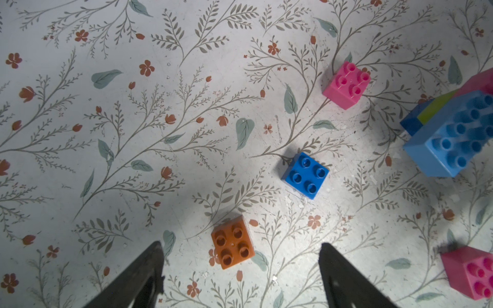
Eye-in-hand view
Q: In the camera's view, which way would the orange brick at (x=230, y=235) need to slide to line up with the pink end brick at (x=348, y=84): right or left?
A: Right.
Q: If this photo were mirrored left-to-right, would the orange brick at (x=230, y=235) appear on the left or right of the blue brick at (x=305, y=174)?
A: Right.
Q: Reading the picture downward from its upper edge, which comes last, the blue brick at (x=305, y=174) or the pink end brick at (x=348, y=84)?
A: The blue brick.
Q: If you scatter-plot the objects' pixel coordinates on matplotlib's default y-up axes without inverting them, which of the blue brick at (x=305, y=174) or the pink end brick at (x=348, y=84) is plotted higher?
A: The blue brick.
